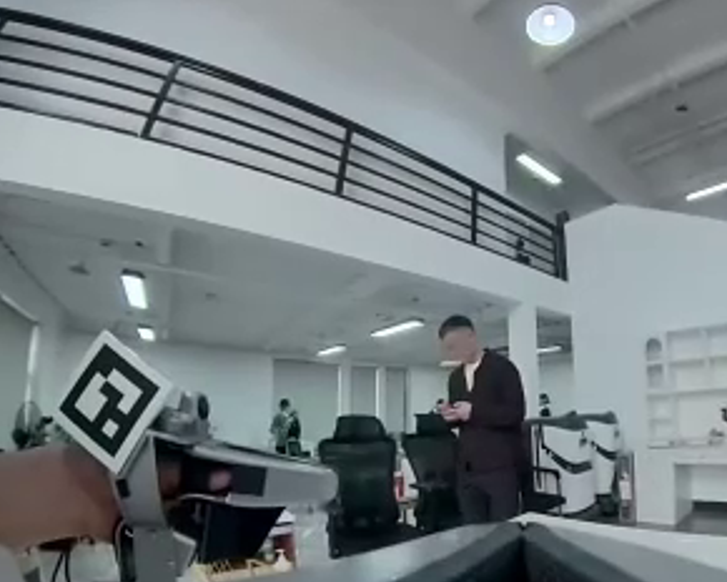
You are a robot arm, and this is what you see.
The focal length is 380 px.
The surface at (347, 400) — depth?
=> Close to 6841 mm.
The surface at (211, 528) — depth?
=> Close to 244 mm.
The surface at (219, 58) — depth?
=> Close to 3163 mm.
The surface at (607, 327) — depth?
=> Close to 3436 mm.
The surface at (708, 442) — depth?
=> Close to 2024 mm.
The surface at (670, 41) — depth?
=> Close to 3652 mm.
